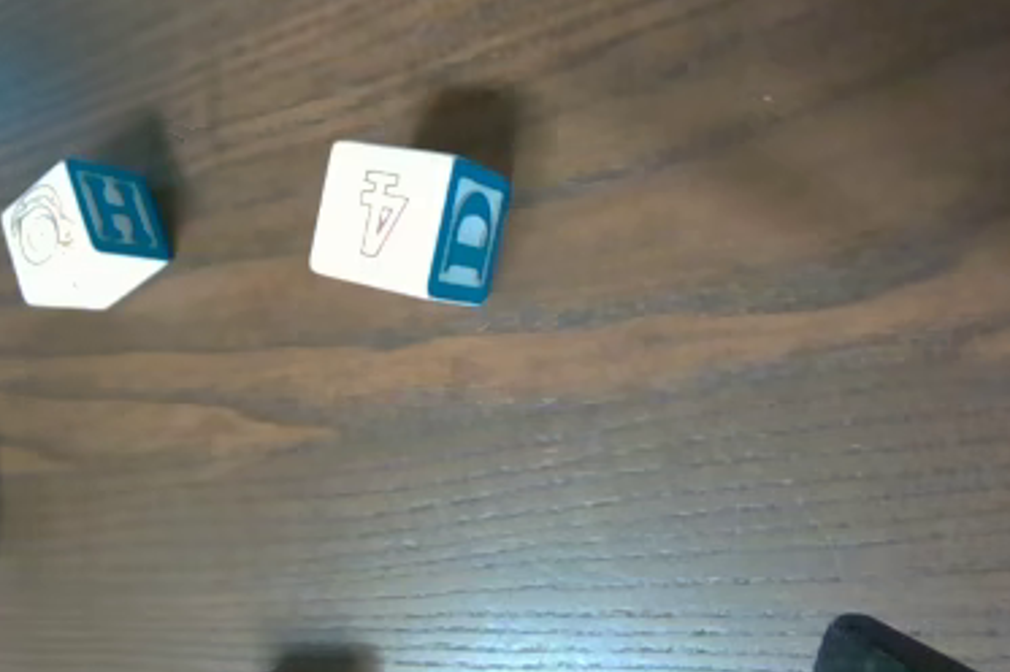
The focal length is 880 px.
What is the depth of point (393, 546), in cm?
21.8
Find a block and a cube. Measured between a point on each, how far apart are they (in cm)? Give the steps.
Block: pixel (412, 207), depth ≈ 18.1 cm
Cube: pixel (88, 234), depth ≈ 23.2 cm
Difference across the image ≈ 8.4 cm
Depth difference = 23.2 - 18.1 = 5.1 cm
Total distance = sqrt(difference across the image^2 + depth difference^2) = sqrt(8.4^2 + 5.1^2) = 9.8 cm
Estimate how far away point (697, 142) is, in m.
0.180
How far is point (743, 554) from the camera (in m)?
0.175
